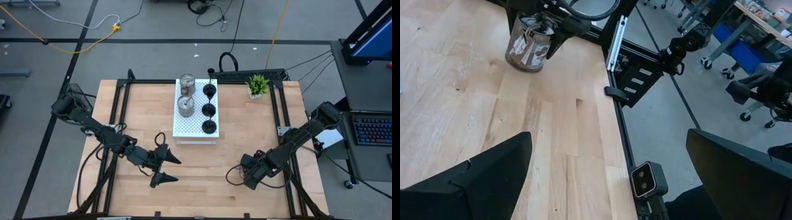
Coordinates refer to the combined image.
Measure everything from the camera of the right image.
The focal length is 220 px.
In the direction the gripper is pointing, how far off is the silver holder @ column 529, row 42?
0.296 m.

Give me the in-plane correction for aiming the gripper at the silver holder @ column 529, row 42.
Jog 0.111 m left and 0.017 m up.

